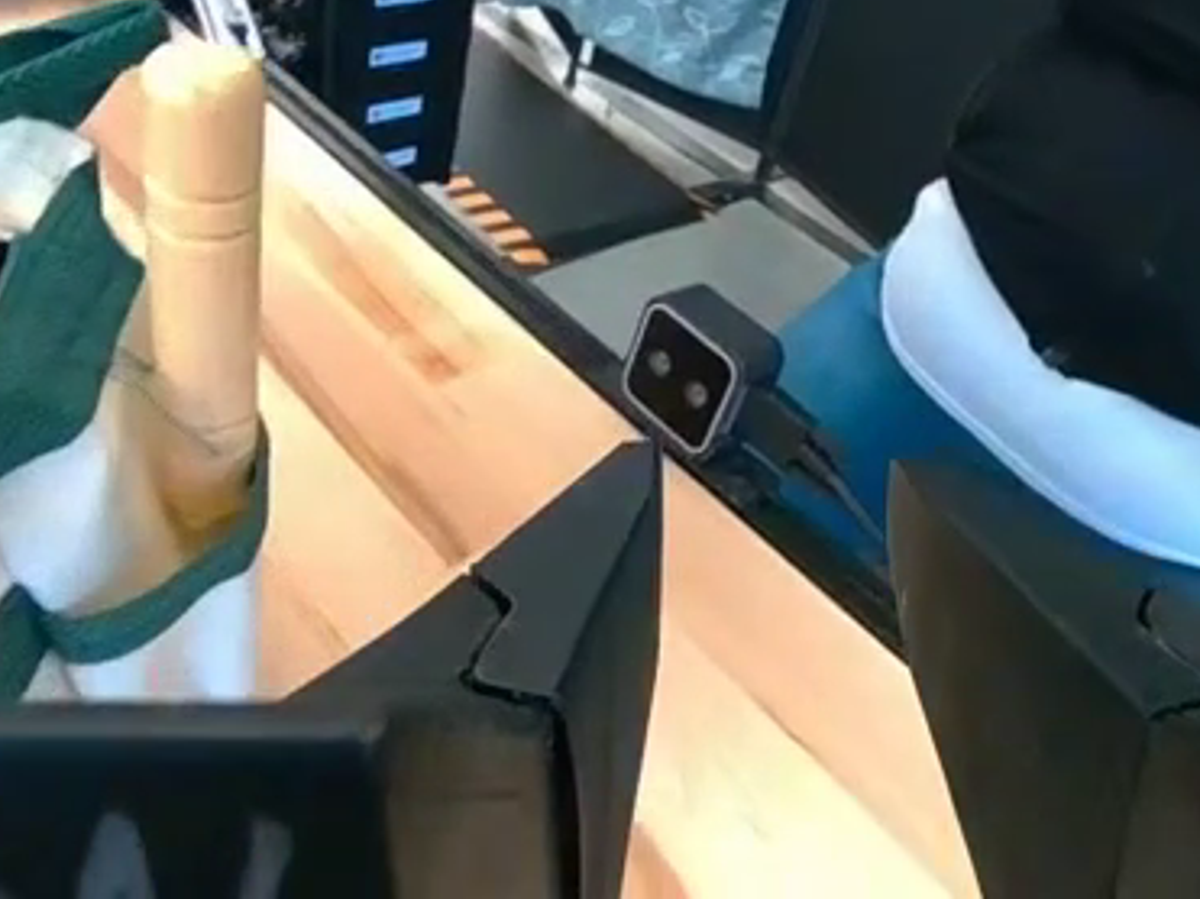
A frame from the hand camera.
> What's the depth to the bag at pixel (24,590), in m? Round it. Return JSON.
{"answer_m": 0.17}
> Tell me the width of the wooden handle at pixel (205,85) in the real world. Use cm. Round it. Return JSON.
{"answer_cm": 2}
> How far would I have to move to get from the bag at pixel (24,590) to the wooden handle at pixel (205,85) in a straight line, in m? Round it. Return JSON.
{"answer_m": 0.09}
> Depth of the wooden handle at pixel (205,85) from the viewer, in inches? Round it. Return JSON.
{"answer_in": 6}
